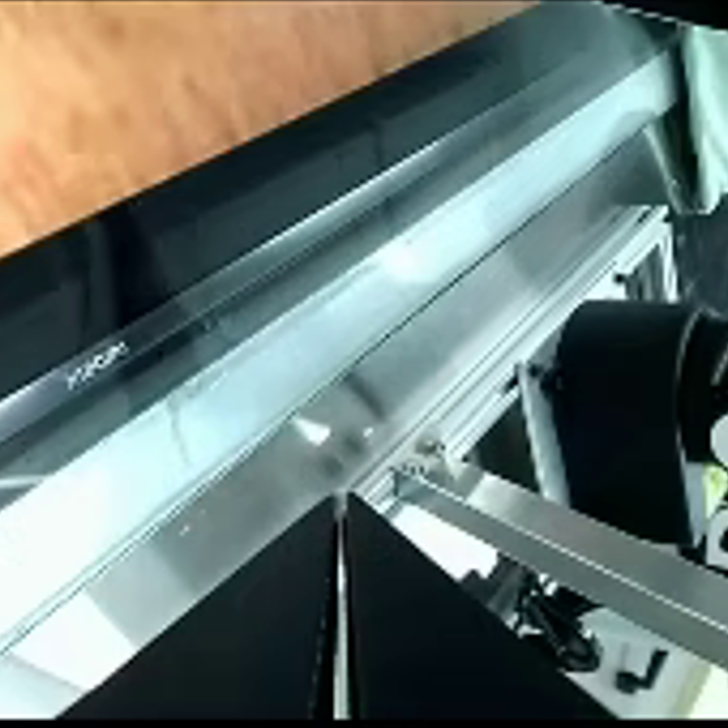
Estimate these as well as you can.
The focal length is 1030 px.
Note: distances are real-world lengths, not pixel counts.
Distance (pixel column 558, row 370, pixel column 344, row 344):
0.18 m
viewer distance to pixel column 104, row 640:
0.36 m
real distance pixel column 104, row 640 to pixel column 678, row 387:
0.34 m
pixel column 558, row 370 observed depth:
0.59 m
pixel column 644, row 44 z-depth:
0.73 m
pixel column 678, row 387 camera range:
0.55 m
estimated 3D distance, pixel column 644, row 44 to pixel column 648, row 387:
0.30 m
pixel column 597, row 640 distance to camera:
0.67 m
